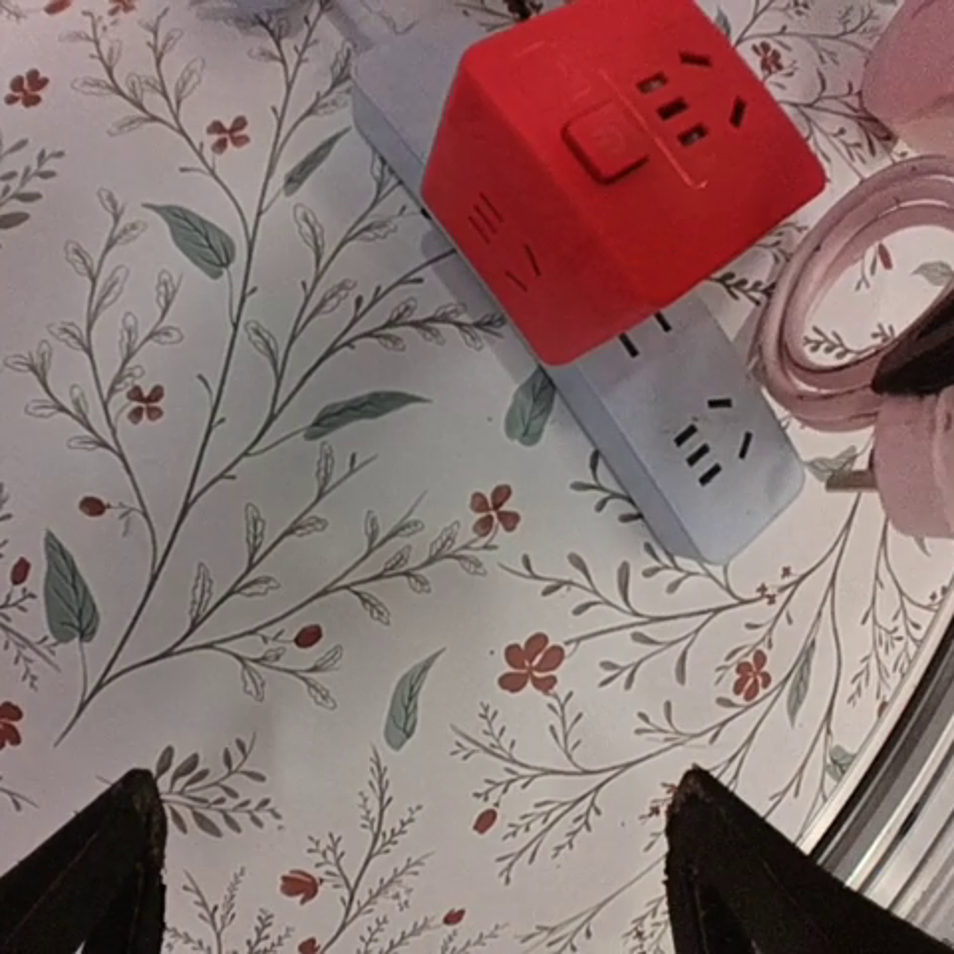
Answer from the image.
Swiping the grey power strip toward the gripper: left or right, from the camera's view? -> Left.
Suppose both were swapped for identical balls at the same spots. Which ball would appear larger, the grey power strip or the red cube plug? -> The red cube plug.
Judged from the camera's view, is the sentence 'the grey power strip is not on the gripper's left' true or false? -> True.
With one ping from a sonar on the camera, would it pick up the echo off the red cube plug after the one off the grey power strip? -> No.
